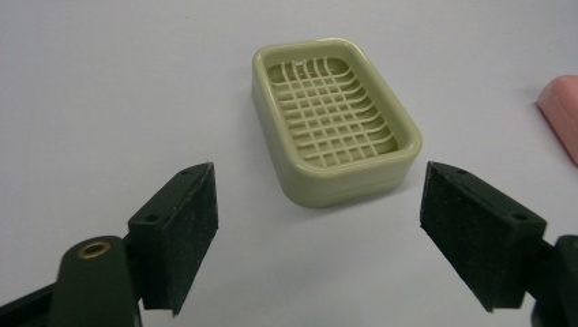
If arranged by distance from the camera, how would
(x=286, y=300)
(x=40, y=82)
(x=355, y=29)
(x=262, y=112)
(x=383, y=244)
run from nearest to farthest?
(x=286, y=300)
(x=383, y=244)
(x=262, y=112)
(x=40, y=82)
(x=355, y=29)

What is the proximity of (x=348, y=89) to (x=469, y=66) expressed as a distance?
5.36 inches

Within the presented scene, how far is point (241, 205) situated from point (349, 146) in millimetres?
77

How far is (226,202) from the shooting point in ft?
0.582

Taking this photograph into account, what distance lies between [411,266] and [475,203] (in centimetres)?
10.2

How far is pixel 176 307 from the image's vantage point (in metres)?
0.070

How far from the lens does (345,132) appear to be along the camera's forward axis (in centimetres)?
20.0

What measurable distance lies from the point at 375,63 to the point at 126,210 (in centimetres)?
23.0

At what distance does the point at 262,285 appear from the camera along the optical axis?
0.151m

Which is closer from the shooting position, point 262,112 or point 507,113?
point 262,112

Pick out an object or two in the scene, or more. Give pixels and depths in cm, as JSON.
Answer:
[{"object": "pink bar", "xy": [562, 113], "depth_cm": 22.0}, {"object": "dish", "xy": [334, 119], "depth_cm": 20.6}]

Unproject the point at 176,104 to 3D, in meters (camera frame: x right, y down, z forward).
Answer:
(-0.084, -0.044, 0.222)

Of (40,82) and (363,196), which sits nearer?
(363,196)

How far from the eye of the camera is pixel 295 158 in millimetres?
161

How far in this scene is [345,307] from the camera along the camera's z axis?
0.484 feet

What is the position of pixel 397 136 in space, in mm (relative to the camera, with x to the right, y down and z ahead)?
(69, -16, 186)

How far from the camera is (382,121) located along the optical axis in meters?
0.198

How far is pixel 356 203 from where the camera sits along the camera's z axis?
0.182 metres
